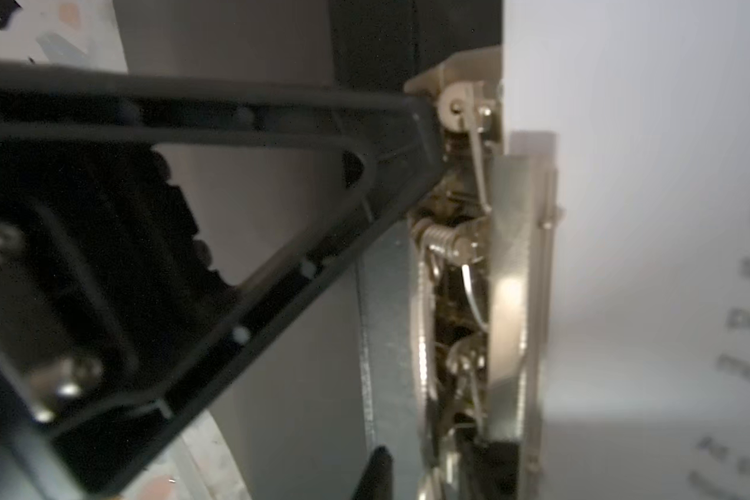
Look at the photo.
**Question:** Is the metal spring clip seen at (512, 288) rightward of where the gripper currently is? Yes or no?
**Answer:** Yes

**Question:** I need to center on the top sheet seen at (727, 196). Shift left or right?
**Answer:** right

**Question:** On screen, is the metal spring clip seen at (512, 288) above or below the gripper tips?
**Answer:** Above

